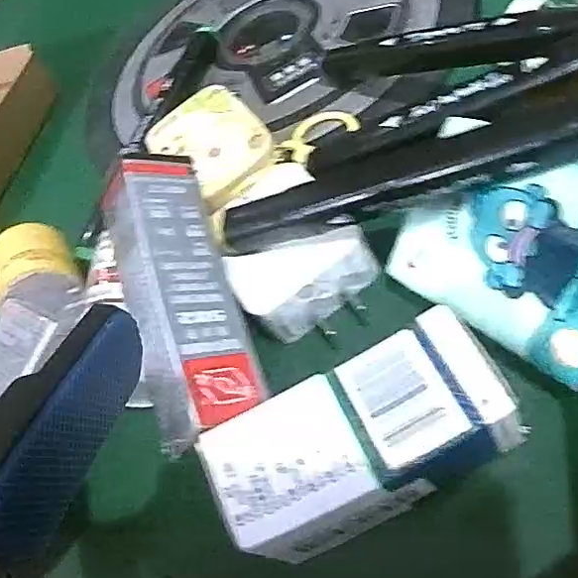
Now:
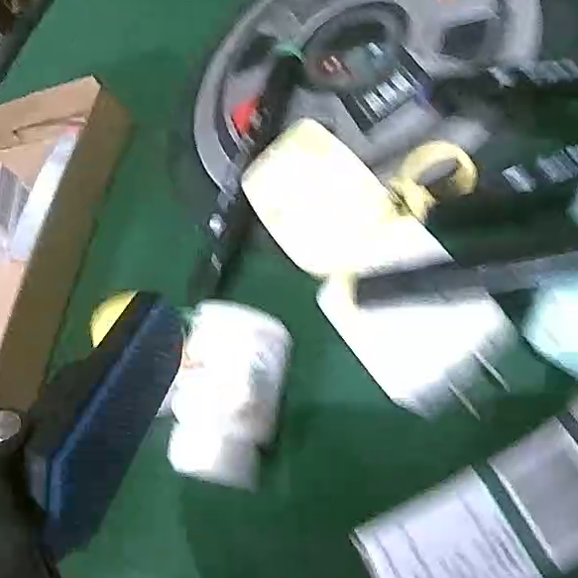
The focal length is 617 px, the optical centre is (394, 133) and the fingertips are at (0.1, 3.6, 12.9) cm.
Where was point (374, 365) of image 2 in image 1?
[239, 288]
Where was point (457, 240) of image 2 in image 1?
[327, 174]
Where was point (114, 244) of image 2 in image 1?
[25, 194]
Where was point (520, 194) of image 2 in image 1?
[389, 133]
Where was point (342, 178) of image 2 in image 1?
[236, 131]
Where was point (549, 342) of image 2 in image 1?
[403, 264]
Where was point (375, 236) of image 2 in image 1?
[255, 175]
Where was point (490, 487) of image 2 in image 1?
[335, 395]
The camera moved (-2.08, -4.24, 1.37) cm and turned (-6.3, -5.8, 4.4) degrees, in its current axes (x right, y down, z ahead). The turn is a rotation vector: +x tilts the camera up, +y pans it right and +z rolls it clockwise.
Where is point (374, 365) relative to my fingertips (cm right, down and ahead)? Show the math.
In image 1: (239, 288)
Lens distortion: large, but it mostly cancels out here
With the camera's turn undone = (239, 288) rotated by (6.3, 5.8, -4.4) degrees = (316, 224)
Shift in y = 224 − 365 = -141 px
Pixels from centre = 224 − 133 = 91 px
Depth = (focal length × move down − pixels from centre × move ahead) / shift = (617 × (-4.24) − 91 × 1.37) / (-141) = (-2616.08 − 124.67) / (-141) = -2740.75 / (-141) = 19.4 cm
Right of the camera ≈ -0.7 cm
Down from the camera ≈ 7.7 cm
Offset = (right, down, depth) − fingertips = (-0.7, 7.7, 19.4) − (0.1, 3.6, 12.9) = (-0.8, 4.1, 6.5) cm
Between the fingers? no
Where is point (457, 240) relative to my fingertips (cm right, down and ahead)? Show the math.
In image 1: (327, 174)
Lens distortion: small
With the camera's turn undone = (327, 174) rotated by (6.3, 5.8, -4.4) degrees = (390, 109)
Shift in y = 109 − 240 = -131 px
Pixels from centre = 109 − 133 = -24 px
Depth = (focal length × move down − pixels from centre × move ahead) / shift = (617 × (-4.24) − (-24) × 1.37) / (-131) = (-2616.08 − (-32.88)) / (-131) = -2583.2 / (-131) = 19.7 cm
Right of the camera = (x − centre x) × depth / focal length = (457 − 394) × 19.7 / 617 = 2.0 cm
Down from the camera = (y − centre y) × depth / focal length = (240 − 133) × 19.7 / 617 = 3.4 cm
Offset = (right, down, depth) − fingertips = (2.0, 3.4, 19.7) − (0.1, 3.6, 12.9) = (1.9, -0.2, 6.8) cm
Between the fingers? no
